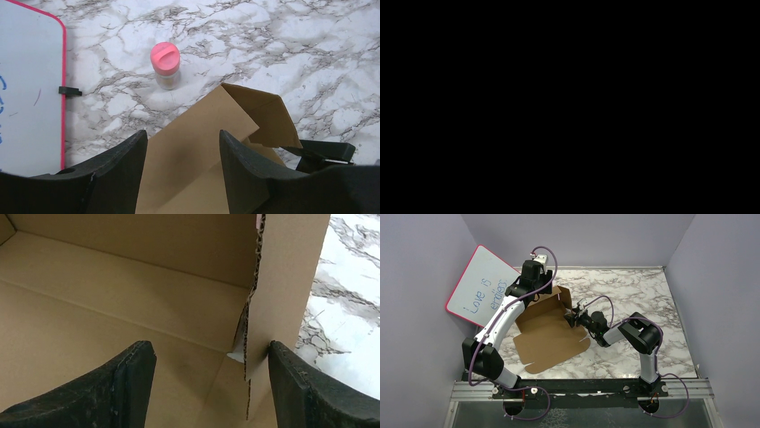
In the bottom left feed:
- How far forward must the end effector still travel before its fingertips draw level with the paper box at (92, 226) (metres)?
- 0.144 meters
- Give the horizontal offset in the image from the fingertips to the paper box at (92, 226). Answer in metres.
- 0.103 meters to the left
